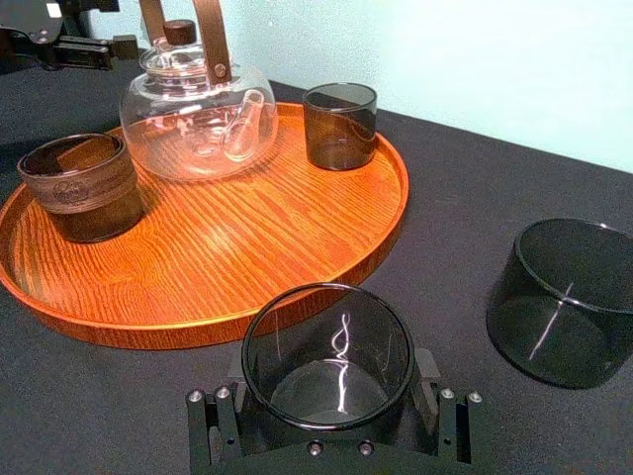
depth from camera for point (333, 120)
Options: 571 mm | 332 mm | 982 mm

332 mm

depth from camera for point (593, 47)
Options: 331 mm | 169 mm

331 mm

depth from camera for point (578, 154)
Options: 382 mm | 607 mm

382 mm

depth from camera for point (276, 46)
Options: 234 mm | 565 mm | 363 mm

565 mm

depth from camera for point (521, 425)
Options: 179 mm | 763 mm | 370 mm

179 mm

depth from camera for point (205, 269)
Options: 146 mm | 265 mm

265 mm

